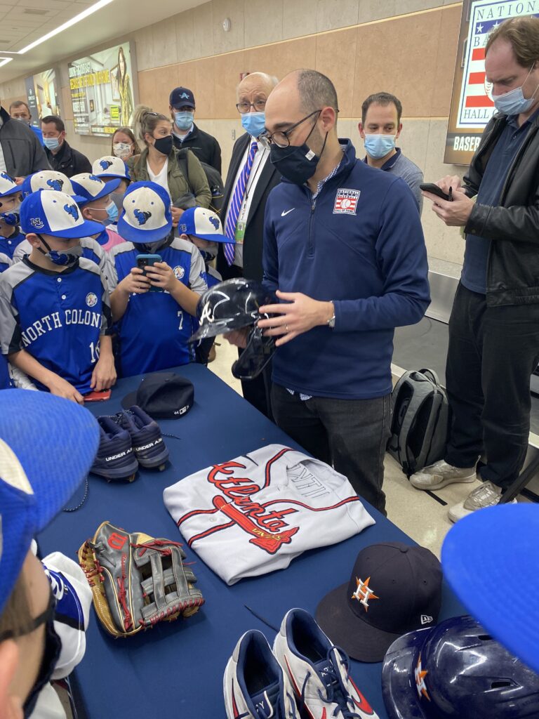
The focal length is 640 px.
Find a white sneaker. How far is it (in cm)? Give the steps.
Location: (477, 501)
Opposite edges: (448, 515), (501, 489)
Size in pixels = √((501 - 448)² + (515 - 489)²) = 59 px
Physical size ≈ 21.9 cm
Depth = focal length · physical size / size in pixels = 640 · 21.9 / 59 = 237.6 cm
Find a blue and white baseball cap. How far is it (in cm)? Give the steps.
Location: (55, 215)
Opposite edges: (21, 206), (102, 230)
Size in pixels = √((102 - 21)² + (230 - 206)²) = 84 px
Physical size ≈ 26.7 cm
Depth = focal length · physical size / size in pixels = 640 · 26.7 / 84 = 203.4 cm
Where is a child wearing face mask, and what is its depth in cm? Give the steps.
Location: (153, 286)
Opposite edges: (149, 182), (157, 368)
Size in pixels = √((157 - 149)² + (368 - 182)²) = 186 px
Physical size ≈ 66.0 cm
Depth = focal length · physical size / size in pixels = 640 · 66.0 / 186 = 227.1 cm
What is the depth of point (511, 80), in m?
1.97
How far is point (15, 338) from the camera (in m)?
2.01
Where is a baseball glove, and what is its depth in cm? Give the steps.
Location: (137, 579)
Opposite edges: (82, 546), (194, 612)
Size in pixels = √((194 - 82)² + (612 - 546)²) = 130 px
Physical size ≈ 27.3 cm
Depth = focal length · physical size / size in pixels = 640 · 27.3 / 130 = 134.4 cm
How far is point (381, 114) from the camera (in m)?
2.78
